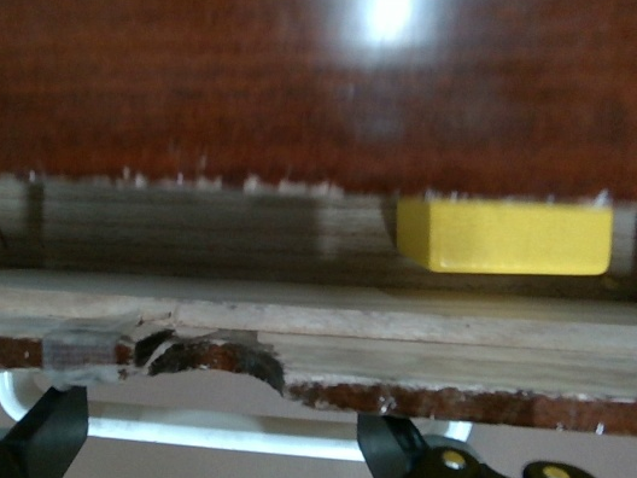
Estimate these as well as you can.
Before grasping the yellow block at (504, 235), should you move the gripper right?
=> Yes
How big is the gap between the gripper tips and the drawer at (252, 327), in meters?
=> Approx. 0.054m
